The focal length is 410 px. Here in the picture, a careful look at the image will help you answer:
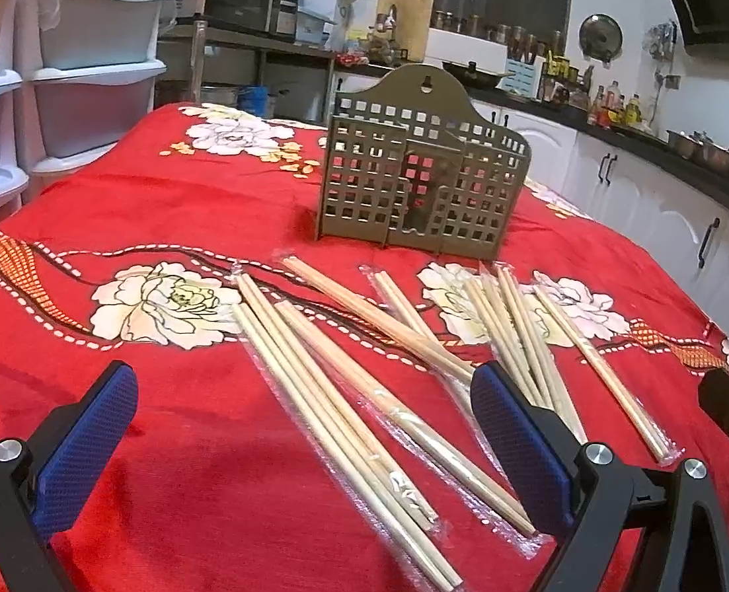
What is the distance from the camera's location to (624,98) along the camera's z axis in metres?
1.851

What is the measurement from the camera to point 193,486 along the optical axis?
0.133 meters

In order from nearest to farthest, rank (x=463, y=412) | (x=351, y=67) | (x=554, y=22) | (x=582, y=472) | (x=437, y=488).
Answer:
1. (x=582, y=472)
2. (x=437, y=488)
3. (x=463, y=412)
4. (x=351, y=67)
5. (x=554, y=22)

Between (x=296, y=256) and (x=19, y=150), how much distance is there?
1.894ft

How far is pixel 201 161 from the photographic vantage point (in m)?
0.462

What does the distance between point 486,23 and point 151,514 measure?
269.9cm

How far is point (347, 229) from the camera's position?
1.156 ft

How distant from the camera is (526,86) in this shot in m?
2.049

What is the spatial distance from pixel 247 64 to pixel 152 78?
1.198m

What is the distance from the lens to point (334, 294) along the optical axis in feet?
0.883

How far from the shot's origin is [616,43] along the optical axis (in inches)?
69.57

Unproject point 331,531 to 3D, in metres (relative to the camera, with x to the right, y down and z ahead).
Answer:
(-0.009, 0.087, 0.132)

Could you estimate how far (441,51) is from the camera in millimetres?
2078

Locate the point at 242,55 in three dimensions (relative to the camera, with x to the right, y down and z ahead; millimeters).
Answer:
(-538, -1122, 1602)

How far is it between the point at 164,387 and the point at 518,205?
20.51 inches

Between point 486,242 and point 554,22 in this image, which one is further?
point 554,22

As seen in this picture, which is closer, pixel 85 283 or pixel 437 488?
pixel 437 488

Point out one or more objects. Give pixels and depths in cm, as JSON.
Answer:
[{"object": "red floral tablecloth", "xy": [49, 335], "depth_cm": 17.4}, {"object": "wrapped chopsticks", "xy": [355, 430], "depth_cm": 17.8}]
